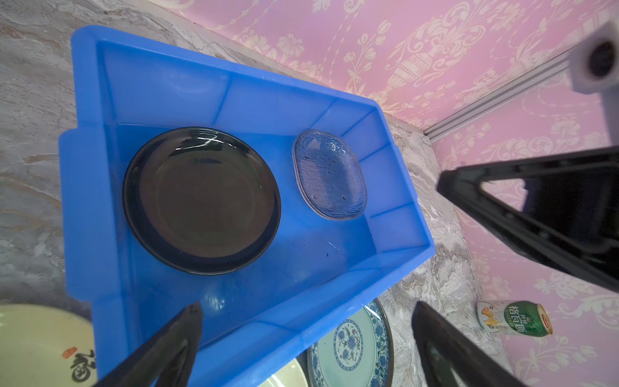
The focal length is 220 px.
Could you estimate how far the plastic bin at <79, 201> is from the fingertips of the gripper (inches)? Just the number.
5.2
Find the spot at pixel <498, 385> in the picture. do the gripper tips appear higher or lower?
higher
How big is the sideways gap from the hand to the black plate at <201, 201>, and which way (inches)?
4.2 to the left
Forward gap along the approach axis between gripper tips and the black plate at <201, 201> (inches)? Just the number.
5.3
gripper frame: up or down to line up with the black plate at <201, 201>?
down
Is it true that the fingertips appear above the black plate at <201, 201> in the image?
no
